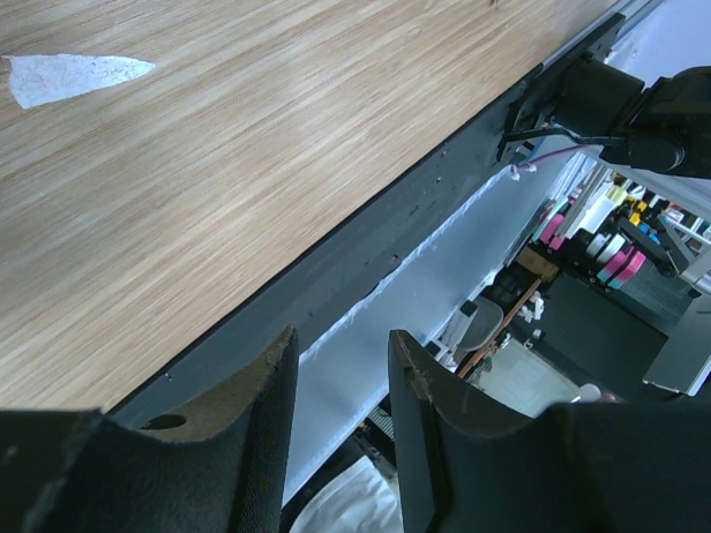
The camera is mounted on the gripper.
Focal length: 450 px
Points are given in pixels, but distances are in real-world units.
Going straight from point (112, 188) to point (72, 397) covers 97 mm.
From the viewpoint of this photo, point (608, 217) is 1351 mm away.
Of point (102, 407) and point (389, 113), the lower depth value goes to point (102, 407).
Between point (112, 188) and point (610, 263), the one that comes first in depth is point (112, 188).
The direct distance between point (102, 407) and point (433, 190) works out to 261 mm.
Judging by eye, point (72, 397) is 182 mm from the camera.
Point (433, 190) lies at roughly 352 mm from the camera.
